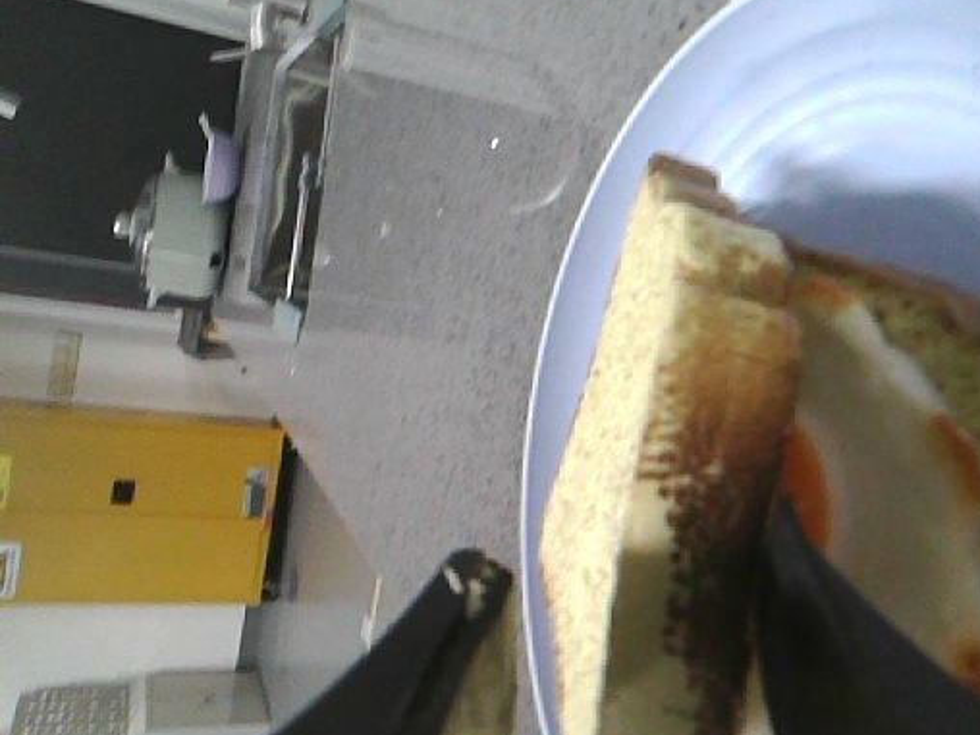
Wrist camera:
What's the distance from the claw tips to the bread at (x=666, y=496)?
20 millimeters
